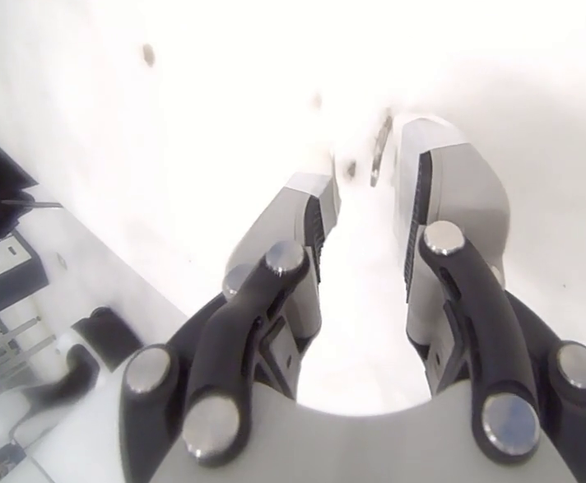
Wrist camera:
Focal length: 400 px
> What distance is the spot at x=26, y=244 from the camera at (centimetres)?
387.3 centimetres.
> Say the depth of the key at x=381, y=151. Use centimetres.
15.3 centimetres.
> Estimate the distance between the camera and the spot at x=496, y=307. Use centimetres.
7.3 centimetres.
> Which of the two, the spot at x=500, y=16 or the spot at x=150, y=37, is further from the camera?
The spot at x=150, y=37.
> Seen from the camera, which is farther off, the spot at x=237, y=44 or the spot at x=90, y=195?
The spot at x=90, y=195.
> is the spot at x=529, y=279 closer than 20 centimetres to the camera
Answer yes or no.
Yes.
> I'm wondering how far the spot at x=500, y=16 is from the key at x=381, y=151. Use centimetres.
6.8 centimetres.
